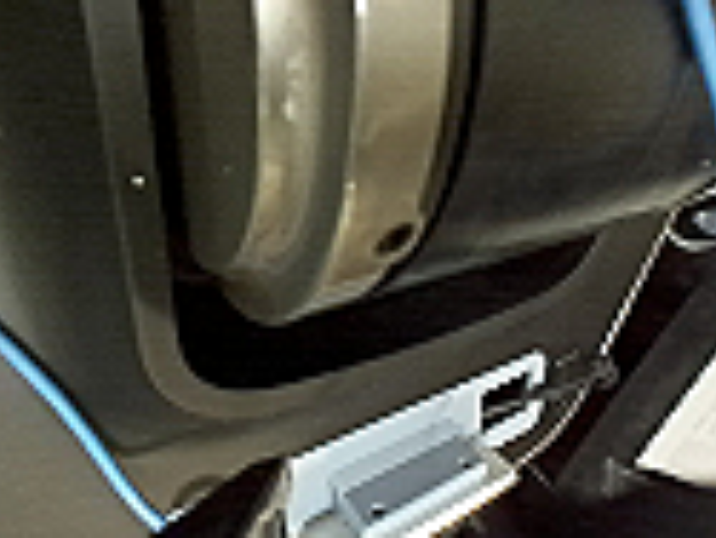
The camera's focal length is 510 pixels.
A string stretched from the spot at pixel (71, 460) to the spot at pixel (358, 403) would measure 4 inches.
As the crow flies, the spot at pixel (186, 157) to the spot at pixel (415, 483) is 7 inches.
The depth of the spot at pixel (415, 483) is 9 inches.
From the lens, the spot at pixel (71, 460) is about 6 inches away.
